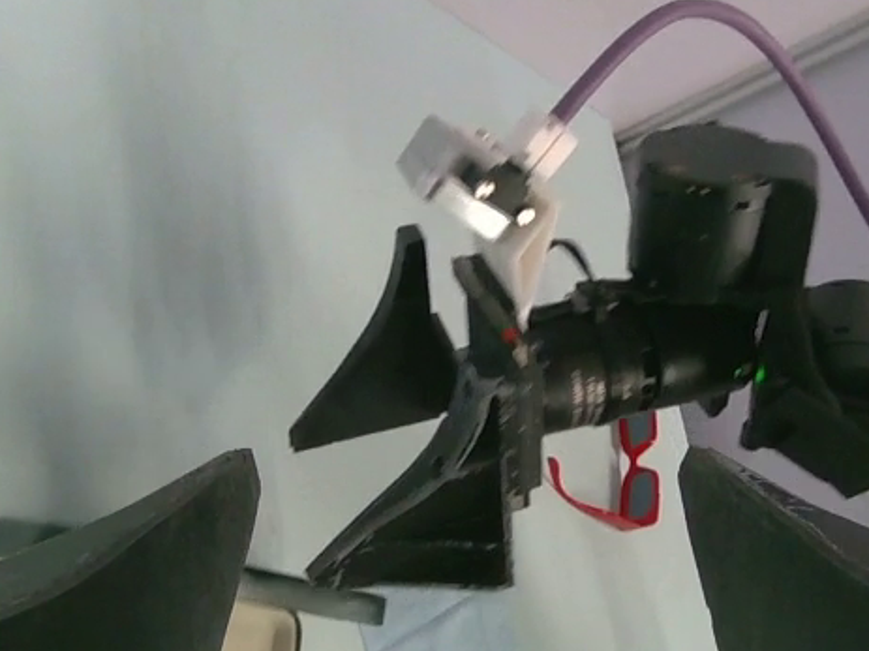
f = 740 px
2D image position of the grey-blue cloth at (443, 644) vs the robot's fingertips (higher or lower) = lower
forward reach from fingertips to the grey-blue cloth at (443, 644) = 83 mm
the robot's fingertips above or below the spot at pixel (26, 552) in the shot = above
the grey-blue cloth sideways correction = 18 mm to the left
